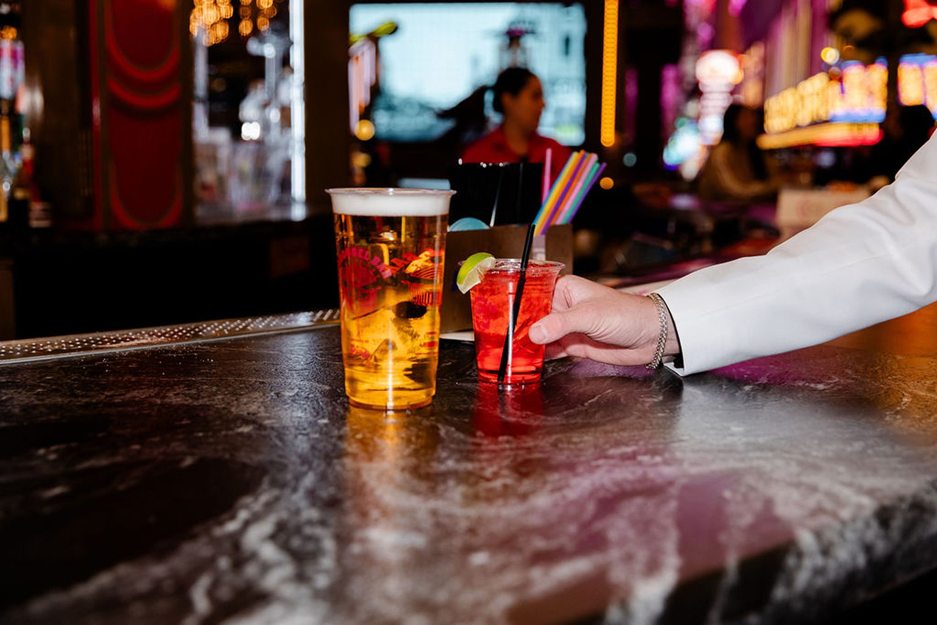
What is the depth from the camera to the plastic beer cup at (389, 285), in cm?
80.7
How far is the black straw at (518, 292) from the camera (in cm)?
93.8
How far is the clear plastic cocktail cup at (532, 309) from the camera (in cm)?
95.1
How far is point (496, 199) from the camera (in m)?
1.220
